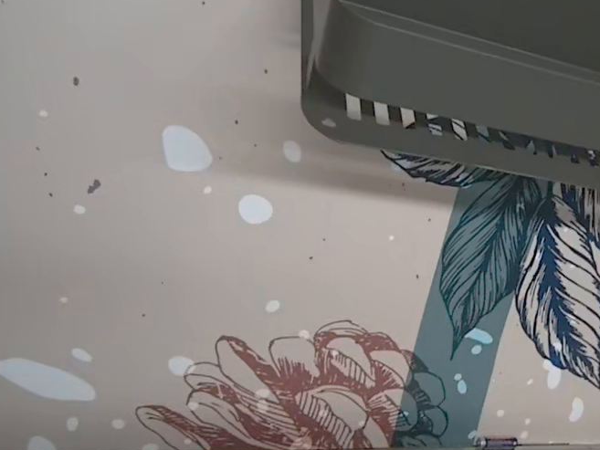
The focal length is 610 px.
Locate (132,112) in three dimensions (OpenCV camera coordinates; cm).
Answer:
(-9.9, -6.8, 45.8)

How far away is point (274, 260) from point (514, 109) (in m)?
0.27

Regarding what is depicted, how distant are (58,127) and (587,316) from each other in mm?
458

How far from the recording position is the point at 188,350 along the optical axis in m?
0.54

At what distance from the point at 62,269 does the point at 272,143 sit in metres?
0.17

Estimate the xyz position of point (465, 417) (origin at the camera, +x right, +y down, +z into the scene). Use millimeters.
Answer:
(166, 183, 604)

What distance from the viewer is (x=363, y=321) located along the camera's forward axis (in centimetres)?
54.5

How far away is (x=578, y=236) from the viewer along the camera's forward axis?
52.0cm

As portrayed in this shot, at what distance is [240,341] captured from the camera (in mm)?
546

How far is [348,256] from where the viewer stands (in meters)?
0.52

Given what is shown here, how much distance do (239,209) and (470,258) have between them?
19.3cm

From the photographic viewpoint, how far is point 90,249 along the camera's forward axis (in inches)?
19.74

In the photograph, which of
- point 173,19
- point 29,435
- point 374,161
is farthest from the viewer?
point 29,435

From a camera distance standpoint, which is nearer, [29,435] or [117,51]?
[117,51]

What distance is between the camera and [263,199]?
0.49m

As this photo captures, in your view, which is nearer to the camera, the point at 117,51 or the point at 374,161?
the point at 117,51

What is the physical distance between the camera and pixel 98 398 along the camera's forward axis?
0.56m

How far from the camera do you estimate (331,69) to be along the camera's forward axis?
28.0 centimetres

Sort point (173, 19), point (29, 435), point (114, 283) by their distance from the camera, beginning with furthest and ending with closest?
point (29, 435) > point (114, 283) > point (173, 19)

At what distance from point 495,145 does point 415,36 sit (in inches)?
3.14

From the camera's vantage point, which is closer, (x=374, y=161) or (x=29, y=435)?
(x=374, y=161)

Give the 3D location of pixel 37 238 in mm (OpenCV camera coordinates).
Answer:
(-164, 9, 495)

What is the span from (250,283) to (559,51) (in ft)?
0.95
